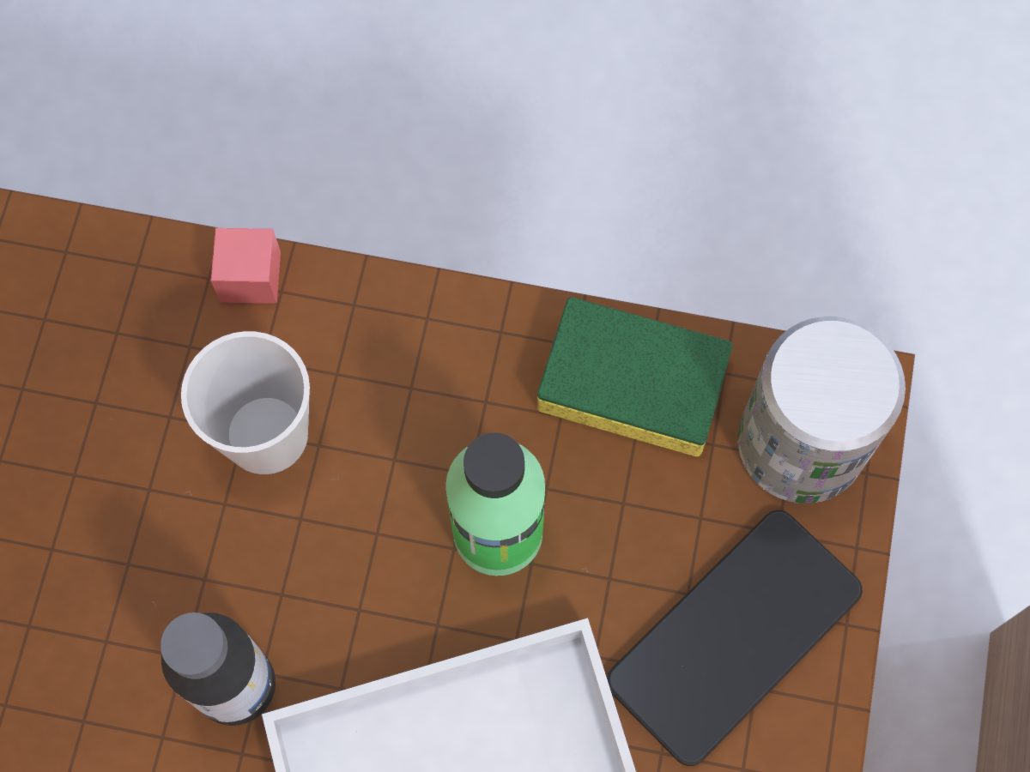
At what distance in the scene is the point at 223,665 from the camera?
2.617ft

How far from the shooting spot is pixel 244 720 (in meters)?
0.883

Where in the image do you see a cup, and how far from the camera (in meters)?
(249, 401), 0.949 meters

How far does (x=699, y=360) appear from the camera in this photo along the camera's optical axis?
0.932 meters

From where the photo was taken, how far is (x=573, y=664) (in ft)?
2.953

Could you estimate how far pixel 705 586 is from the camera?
0.909 metres

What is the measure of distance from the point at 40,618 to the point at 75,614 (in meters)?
0.020

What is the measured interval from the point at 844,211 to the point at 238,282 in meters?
0.968

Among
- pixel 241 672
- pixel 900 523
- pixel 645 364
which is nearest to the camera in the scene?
pixel 241 672

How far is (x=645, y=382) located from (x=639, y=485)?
0.060m

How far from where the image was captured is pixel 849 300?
172.1cm

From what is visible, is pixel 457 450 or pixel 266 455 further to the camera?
pixel 457 450

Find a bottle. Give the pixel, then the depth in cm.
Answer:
(496, 504), 81.2 cm

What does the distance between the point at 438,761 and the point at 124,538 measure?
0.219 metres

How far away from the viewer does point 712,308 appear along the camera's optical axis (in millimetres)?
1719

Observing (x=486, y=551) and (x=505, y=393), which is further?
(x=505, y=393)

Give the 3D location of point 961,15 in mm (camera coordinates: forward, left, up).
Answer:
(1836, -502, 418)

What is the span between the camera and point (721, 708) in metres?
0.887

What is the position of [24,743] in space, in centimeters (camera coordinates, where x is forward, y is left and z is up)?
(89.0, 26.8, -19.5)
